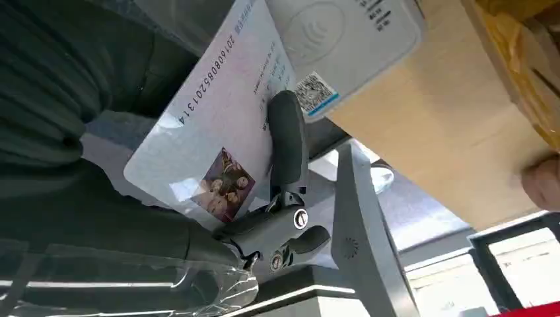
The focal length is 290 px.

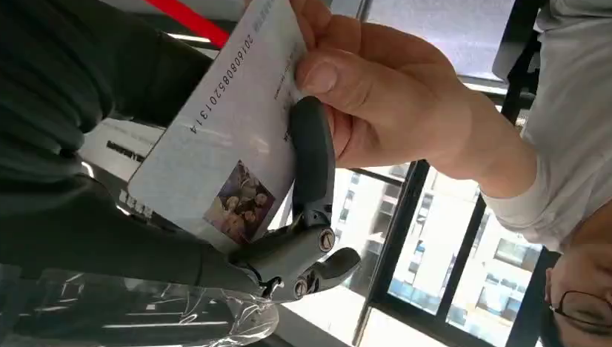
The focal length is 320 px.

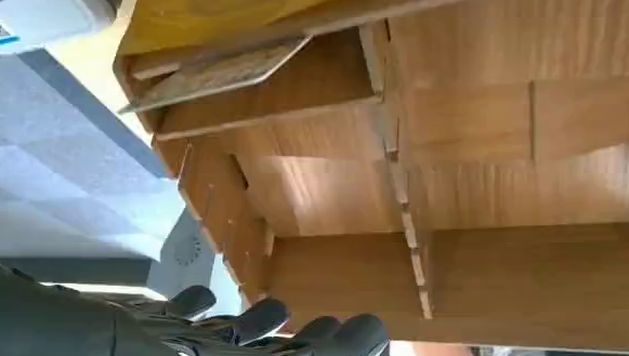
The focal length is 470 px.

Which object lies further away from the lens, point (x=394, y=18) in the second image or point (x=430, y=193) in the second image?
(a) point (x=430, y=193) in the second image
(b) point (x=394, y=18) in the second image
a
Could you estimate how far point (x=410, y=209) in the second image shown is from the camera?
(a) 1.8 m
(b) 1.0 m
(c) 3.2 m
c
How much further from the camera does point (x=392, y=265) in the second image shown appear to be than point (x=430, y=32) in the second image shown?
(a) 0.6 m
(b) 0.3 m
a
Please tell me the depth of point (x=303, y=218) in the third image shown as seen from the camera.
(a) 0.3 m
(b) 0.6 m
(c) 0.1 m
a
